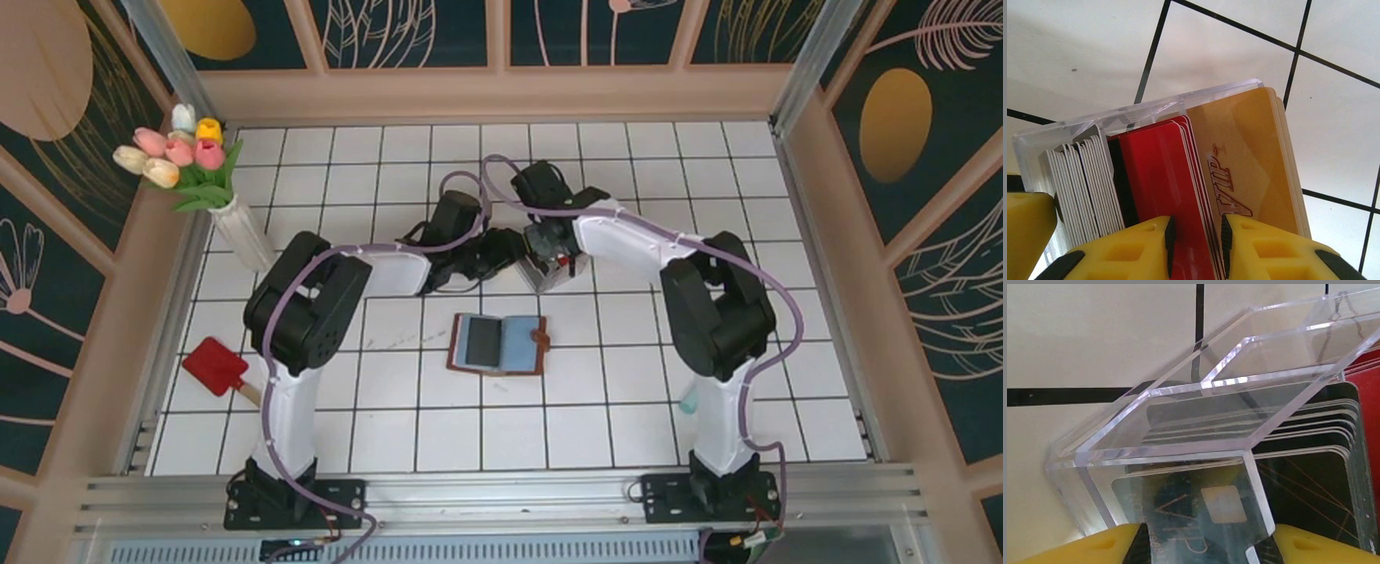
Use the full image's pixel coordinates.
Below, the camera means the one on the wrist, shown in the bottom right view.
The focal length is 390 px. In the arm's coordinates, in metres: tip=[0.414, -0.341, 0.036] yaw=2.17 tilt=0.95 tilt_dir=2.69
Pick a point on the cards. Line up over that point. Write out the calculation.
Cards: at (1319, 456)
Spot straight below the gripper: (1203, 541)
Offset right in the picture ≈ 0.005 m
Offset up in the picture ≈ 0.023 m
Picture right, in the arm's axes = (cos(yaw), sin(yaw)) = (cos(2.17), sin(2.17)) = (-0.564, 0.826)
Picture up, in the arm's axes = (-sin(yaw), cos(yaw)) = (-0.826, -0.564)
Move = offset right × picture right + offset up × picture up = 0.005 × (-0.564, 0.826) + 0.023 × (-0.826, -0.564) = (-0.022, -0.009) m
Target = tip + move = (0.414, -0.341) + (-0.022, -0.009) = (0.392, -0.350) m
Length of the move = √((-0.022)² + (-0.009)²) = 0.024 m
Lined up already (within 0.02 m)? 0.024 ≥ 0.02, so no
